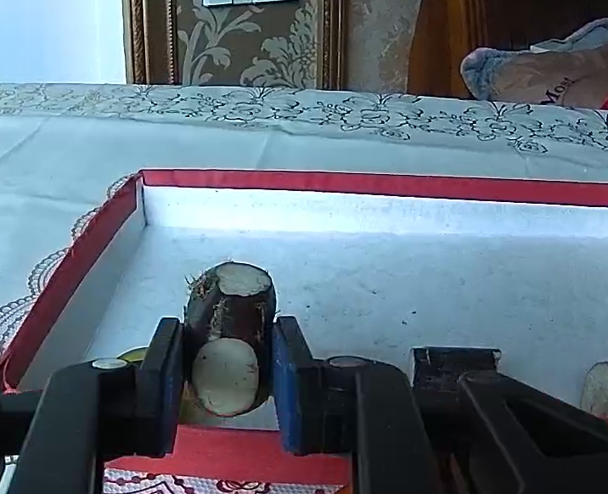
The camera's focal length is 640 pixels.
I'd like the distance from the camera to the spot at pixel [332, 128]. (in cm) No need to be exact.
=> 54
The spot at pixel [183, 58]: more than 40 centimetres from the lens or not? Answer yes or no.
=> Yes.
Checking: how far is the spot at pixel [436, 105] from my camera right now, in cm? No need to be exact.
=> 63
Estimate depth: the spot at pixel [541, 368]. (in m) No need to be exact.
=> 0.26
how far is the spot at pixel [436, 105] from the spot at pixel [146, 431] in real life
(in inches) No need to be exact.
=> 23
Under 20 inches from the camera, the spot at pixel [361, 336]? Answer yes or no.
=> Yes.
